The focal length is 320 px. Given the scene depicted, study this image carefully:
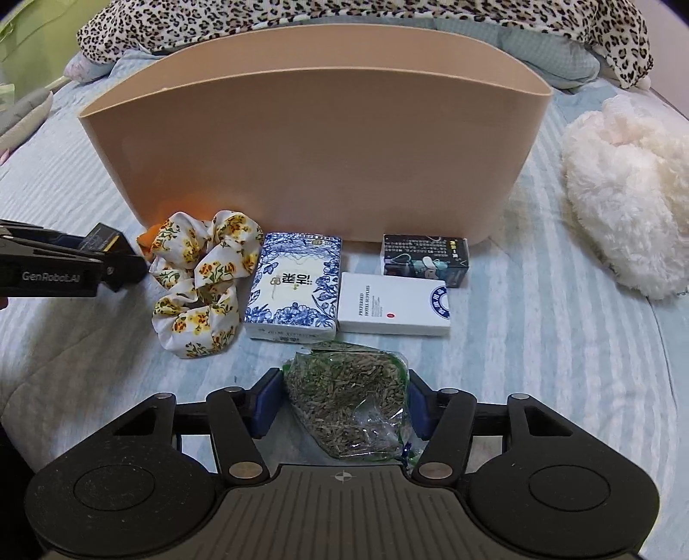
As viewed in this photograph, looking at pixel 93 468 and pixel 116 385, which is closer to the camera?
pixel 93 468

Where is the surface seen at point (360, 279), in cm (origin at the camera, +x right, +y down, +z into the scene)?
(0.9, -1.2, 17.6)

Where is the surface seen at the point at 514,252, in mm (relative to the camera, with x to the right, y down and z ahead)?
(121, -35, 204)

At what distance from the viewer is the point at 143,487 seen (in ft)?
0.15

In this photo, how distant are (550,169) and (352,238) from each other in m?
0.25

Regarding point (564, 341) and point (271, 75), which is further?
point (564, 341)

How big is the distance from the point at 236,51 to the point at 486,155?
0.904 feet

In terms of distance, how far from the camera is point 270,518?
4.5cm

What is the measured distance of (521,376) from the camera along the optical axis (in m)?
0.16

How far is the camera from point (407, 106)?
0.12m

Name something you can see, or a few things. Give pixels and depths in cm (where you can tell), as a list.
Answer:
- floral scrunchie [202,280]: 15.4 cm
- white box [394,306]: 16.7 cm
- white fluffy toy [628,194]
- tub [318,150]: 14.0 cm
- dark small box [424,258]: 17.6 cm
- blue-and-white tissue pack [295,288]: 16.4 cm

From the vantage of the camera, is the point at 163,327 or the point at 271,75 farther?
the point at 163,327

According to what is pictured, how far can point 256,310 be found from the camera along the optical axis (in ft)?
0.51

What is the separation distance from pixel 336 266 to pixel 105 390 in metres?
0.16

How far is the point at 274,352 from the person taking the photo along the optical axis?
6.62 inches

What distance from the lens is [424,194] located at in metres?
0.16

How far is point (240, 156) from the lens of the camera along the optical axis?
0.14 metres
